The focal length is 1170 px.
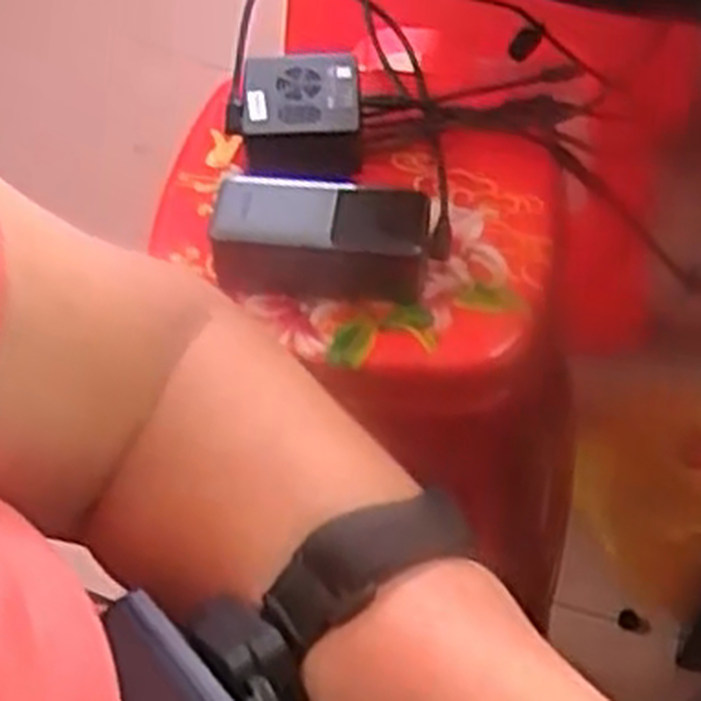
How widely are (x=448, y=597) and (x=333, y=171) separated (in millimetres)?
483

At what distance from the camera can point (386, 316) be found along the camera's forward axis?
2.359 feet

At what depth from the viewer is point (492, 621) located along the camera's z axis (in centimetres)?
29.0

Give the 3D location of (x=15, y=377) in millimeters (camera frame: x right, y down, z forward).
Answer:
(-91, 7, 320)

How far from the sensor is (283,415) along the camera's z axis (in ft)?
1.171

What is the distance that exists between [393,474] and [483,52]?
0.667 meters

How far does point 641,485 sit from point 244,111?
0.416 metres

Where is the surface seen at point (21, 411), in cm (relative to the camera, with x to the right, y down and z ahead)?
(-9.0, 1.7, 32.2)

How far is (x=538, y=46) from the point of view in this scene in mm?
932

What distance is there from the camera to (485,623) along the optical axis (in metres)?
0.289

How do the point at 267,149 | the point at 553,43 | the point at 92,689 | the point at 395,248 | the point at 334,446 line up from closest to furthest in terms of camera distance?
1. the point at 92,689
2. the point at 334,446
3. the point at 395,248
4. the point at 267,149
5. the point at 553,43

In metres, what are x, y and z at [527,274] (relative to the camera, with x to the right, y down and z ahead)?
(0.112, -0.048, 0.736)

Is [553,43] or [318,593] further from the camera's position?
[553,43]

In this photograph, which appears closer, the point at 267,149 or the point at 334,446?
the point at 334,446

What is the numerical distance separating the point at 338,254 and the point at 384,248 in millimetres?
29

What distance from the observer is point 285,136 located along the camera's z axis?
2.478 feet

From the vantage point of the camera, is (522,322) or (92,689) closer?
(92,689)

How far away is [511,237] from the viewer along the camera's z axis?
2.480 ft

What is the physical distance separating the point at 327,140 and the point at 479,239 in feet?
0.383

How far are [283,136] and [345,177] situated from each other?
0.052 m

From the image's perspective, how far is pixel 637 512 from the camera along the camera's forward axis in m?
0.929

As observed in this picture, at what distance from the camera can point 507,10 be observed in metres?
0.920

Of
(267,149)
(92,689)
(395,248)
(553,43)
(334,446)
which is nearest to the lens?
(92,689)
